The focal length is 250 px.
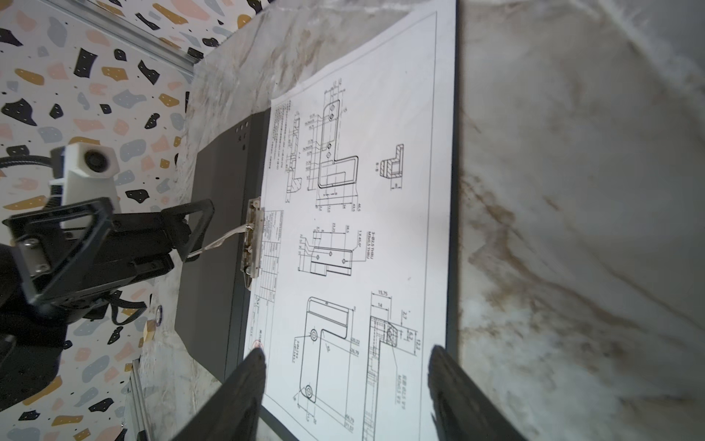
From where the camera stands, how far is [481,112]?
134 millimetres

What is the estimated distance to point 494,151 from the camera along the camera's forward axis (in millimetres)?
127

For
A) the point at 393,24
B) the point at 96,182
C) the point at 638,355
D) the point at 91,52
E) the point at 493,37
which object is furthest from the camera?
the point at 91,52

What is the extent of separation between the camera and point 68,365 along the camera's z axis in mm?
562

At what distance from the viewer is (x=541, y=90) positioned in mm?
117

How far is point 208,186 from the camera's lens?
40.2 cm

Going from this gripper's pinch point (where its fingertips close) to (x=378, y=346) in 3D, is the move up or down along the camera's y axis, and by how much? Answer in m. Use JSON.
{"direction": "down", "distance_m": 0.026}

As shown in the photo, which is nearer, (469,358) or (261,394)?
(261,394)

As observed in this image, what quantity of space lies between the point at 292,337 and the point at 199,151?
1.345 ft

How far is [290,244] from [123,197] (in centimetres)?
59.2

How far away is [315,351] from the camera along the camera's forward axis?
0.194 metres

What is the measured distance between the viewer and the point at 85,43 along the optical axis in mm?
500

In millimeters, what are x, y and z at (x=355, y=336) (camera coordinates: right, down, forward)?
(6, 76, 170)

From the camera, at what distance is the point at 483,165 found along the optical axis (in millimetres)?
130

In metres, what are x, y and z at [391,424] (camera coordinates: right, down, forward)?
(0.026, 0.113, 0.144)

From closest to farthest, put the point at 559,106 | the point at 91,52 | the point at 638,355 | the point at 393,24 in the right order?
1. the point at 638,355
2. the point at 559,106
3. the point at 393,24
4. the point at 91,52

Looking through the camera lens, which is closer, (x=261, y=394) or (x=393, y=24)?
(x=261, y=394)

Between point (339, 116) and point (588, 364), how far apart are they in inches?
7.90

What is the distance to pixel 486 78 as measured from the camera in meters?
0.134

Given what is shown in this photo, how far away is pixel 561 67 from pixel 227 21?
0.535m

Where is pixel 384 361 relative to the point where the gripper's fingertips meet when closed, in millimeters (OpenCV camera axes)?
(24, 32, 58)

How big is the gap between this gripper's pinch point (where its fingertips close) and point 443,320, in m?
0.065

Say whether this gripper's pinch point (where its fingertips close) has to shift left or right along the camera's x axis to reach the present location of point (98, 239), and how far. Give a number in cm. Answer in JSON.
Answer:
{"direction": "left", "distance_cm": 18.5}

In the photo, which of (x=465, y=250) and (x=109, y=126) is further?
(x=109, y=126)

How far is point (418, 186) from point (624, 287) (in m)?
0.094

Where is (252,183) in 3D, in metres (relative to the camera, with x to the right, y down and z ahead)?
(-0.114, -0.039, 0.299)

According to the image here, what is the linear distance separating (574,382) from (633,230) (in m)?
0.059
